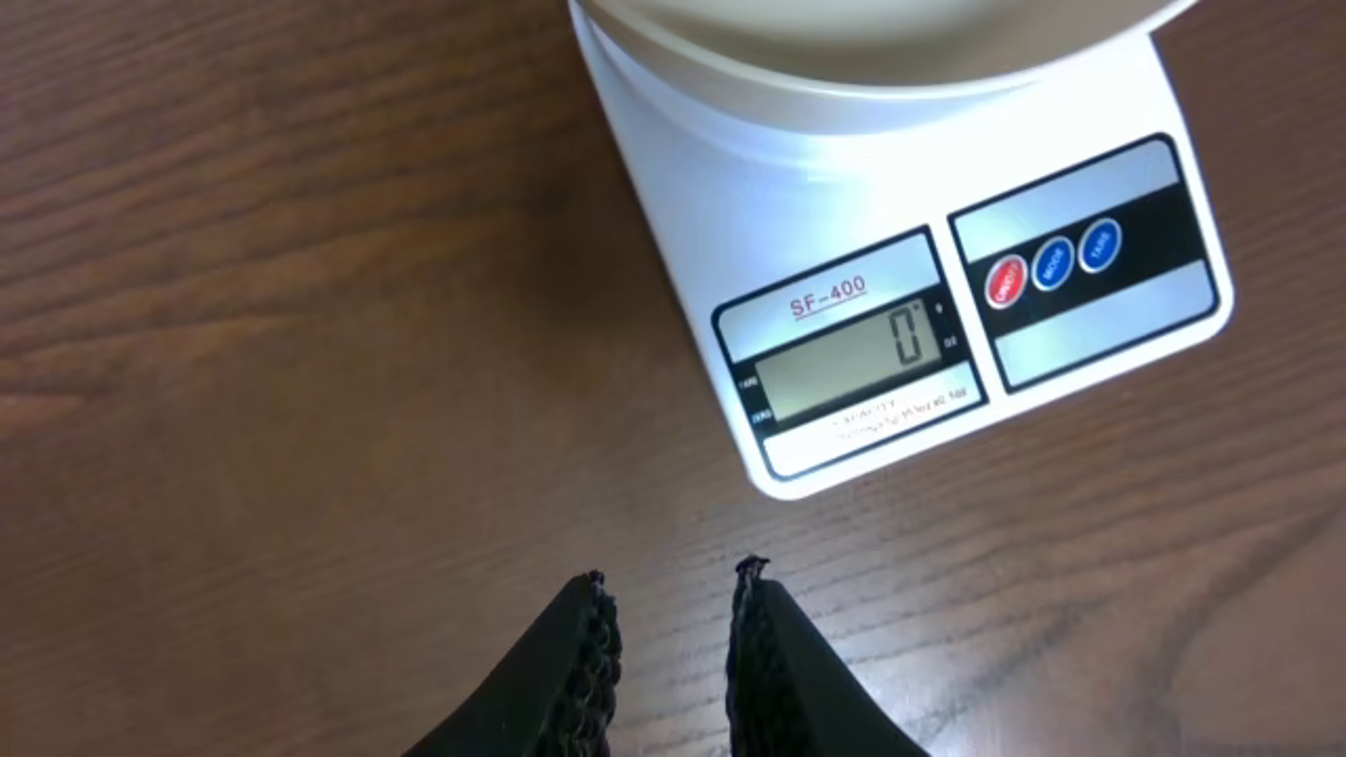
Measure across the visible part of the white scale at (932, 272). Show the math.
Physical span: about 15.1 cm
Edge pixels: (664, 260), (1161, 69)
Span in the image = sqrt((1161 - 664)^2 + (260 - 69)^2) = 532 px
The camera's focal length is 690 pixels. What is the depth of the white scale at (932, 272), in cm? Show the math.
Depth = focal length * physical span / span in the image = 690 * 15.1 / 532 = 19.6 cm
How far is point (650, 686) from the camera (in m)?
0.22
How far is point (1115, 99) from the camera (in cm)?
19.1
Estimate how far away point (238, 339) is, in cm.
22.2
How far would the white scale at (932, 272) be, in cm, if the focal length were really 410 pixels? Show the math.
Depth = focal length * physical span / span in the image = 410 * 15.1 / 532 = 11.6 cm
